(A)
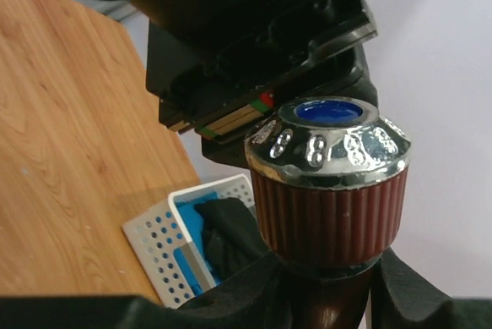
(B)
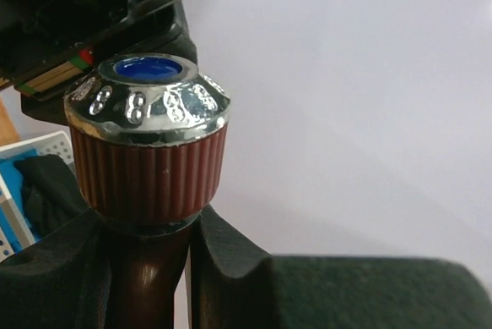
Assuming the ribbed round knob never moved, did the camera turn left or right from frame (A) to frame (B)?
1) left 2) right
2
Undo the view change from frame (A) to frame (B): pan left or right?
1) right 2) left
2
